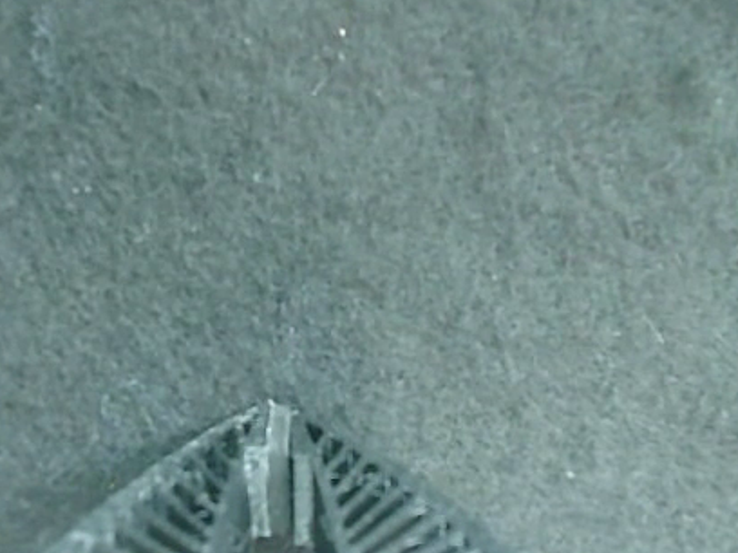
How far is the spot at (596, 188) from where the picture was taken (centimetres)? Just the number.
13

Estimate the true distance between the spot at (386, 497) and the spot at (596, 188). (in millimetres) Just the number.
57

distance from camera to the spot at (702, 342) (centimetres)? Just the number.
13

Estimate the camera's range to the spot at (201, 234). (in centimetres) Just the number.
12

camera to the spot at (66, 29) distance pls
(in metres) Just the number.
0.12

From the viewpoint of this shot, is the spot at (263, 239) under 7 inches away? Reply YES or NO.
YES.

